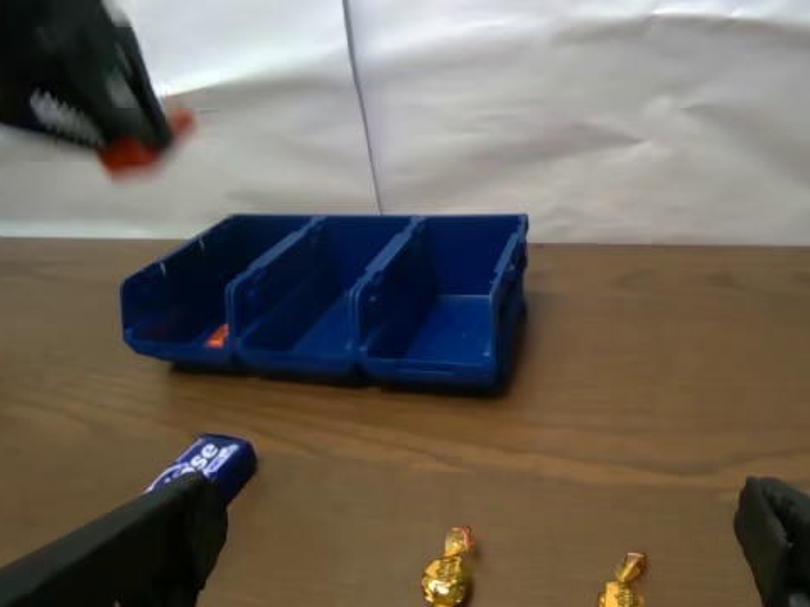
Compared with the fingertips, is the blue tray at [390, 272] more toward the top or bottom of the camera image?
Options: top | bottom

top

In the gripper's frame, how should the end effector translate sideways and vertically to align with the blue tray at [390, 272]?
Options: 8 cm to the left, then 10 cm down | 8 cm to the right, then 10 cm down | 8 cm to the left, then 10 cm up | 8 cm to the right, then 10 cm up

8 cm to the left, then 10 cm down

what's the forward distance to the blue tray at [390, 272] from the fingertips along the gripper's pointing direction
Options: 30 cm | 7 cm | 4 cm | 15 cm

30 cm

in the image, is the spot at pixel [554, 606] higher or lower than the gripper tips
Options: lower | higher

lower

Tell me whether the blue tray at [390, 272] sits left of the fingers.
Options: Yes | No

Yes

